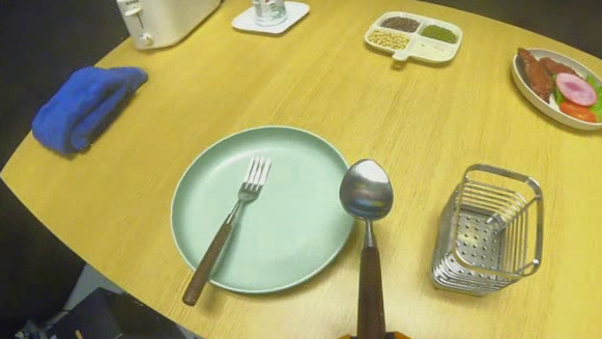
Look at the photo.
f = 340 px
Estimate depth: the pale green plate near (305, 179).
38.7 cm.
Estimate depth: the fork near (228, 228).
33.7 cm.
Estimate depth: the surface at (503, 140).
39.3 cm.
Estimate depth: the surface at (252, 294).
32.0 cm.
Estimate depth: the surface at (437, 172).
37.7 cm.
